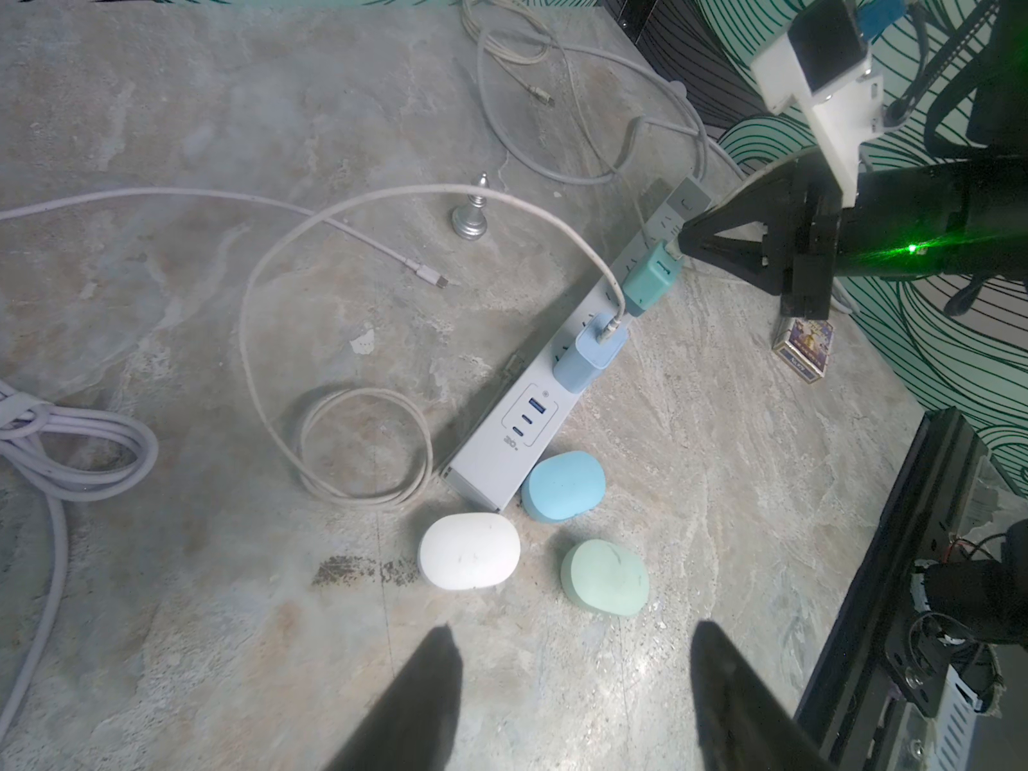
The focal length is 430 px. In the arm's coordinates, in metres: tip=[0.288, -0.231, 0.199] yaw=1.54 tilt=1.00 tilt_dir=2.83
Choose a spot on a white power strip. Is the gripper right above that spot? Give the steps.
White power strip: at (497, 456)
Spot straight below the gripper: (441, 632)
Error right in the picture ≈ 0.017 m
Error up in the picture ≈ 0.093 m
Picture right, in the arm's axes = (cos(yaw), sin(yaw)) = (cos(1.54), sin(1.54)) = (0.031, 1.000)
Picture up, in the arm's axes = (-sin(yaw), cos(yaw)) = (-1.000, 0.031)
Move = error right * picture right + error up * picture up = 0.017 * (0.031, 1.000) + 0.093 * (-1.000, 0.031) = (-0.092, 0.020) m
Goal = tip + move = (0.288, -0.231) + (-0.092, 0.020) = (0.196, -0.211) m
Length of the move = sqrt((-0.092)^2 + 0.020^2) = 0.094 m
Lined up (within 0.02 m)? 0.094 >= 0.02, so no
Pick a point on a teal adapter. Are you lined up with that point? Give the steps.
Teal adapter: at (647, 282)
Spot straight below the gripper: (441, 632)
Error right in the picture ≈ 0.110 m
Error up in the picture ≈ 0.220 m
Picture right, in the arm's axes = (cos(yaw), sin(yaw)) = (cos(1.54), sin(1.54)) = (0.031, 1.000)
Picture up, in the arm's axes = (-sin(yaw), cos(yaw)) = (-1.000, 0.031)
Move = error right * picture right + error up * picture up = 0.110 * (0.031, 1.000) + 0.220 * (-1.000, 0.031) = (-0.217, 0.117) m
Goal = tip + move = (0.288, -0.231) + (-0.217, 0.117) = (0.071, -0.114) m
Length of the move = sqrt((-0.217)^2 + 0.117^2) = 0.247 m
Lined up (within 0.02 m)? 0.247 >= 0.02, so no
